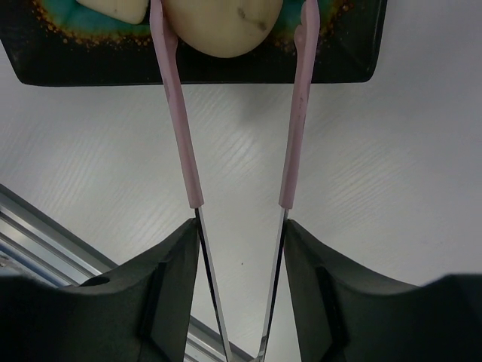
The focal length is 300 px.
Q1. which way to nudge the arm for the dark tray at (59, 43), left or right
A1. Left

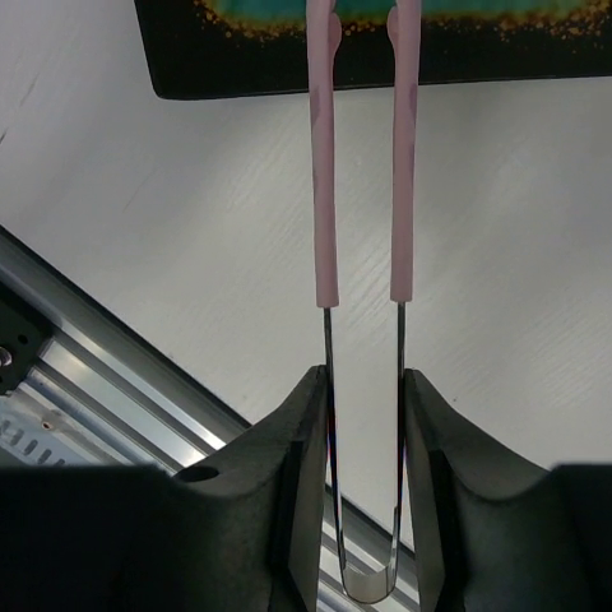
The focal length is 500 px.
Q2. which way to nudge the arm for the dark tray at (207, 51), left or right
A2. Left

